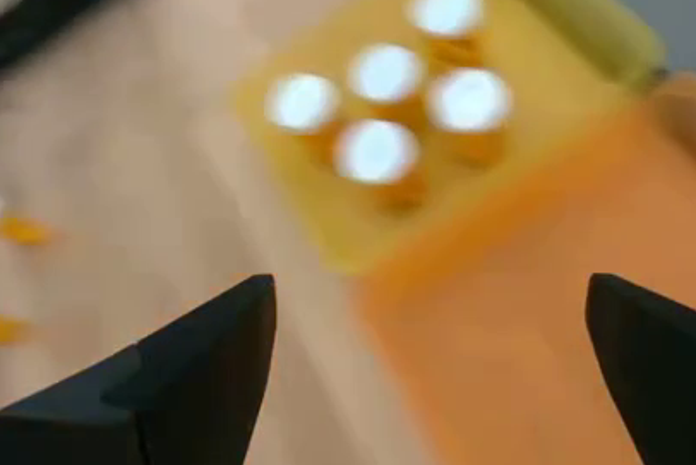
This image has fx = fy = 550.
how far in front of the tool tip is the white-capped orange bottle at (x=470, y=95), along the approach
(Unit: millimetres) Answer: 267 millimetres
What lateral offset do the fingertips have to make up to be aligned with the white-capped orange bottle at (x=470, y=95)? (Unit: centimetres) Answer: right by 5.0 centimetres
